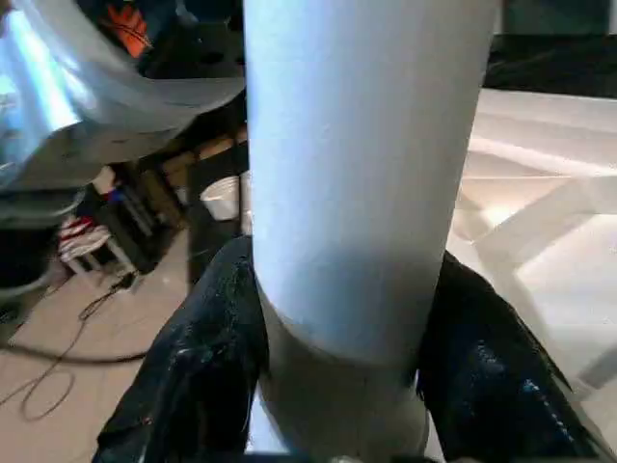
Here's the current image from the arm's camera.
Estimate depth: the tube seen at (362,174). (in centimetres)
6 cm
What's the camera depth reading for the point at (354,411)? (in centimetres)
8 cm
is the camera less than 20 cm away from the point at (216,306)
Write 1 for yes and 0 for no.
1
